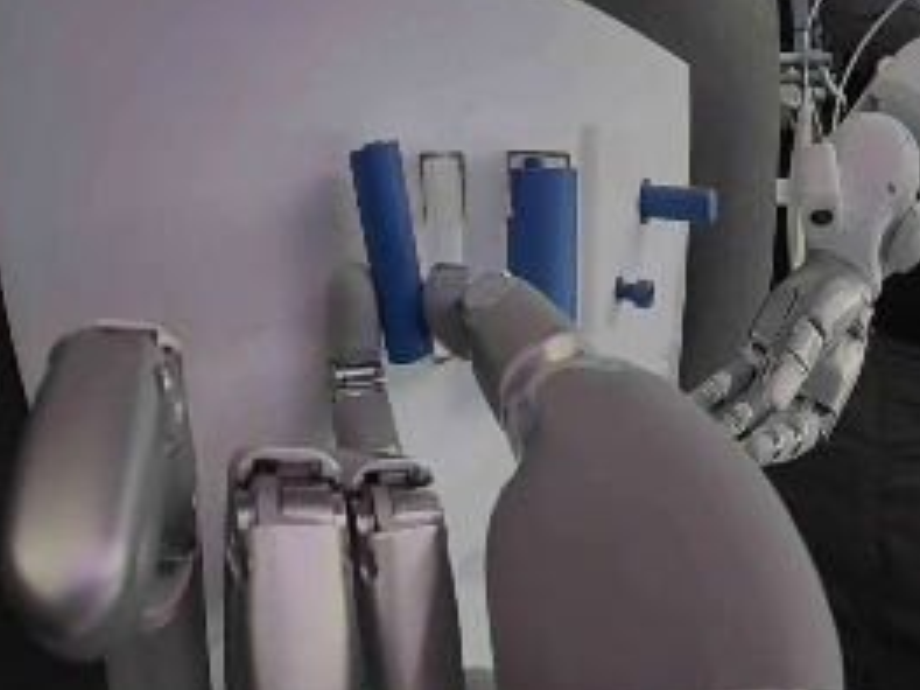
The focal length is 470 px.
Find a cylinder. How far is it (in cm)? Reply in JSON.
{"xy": [540, 218], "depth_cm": 15.6}
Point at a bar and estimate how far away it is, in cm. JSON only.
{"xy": [386, 253], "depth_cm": 12.8}
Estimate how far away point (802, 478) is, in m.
1.116
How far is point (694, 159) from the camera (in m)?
0.329
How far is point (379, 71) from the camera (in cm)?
13.3
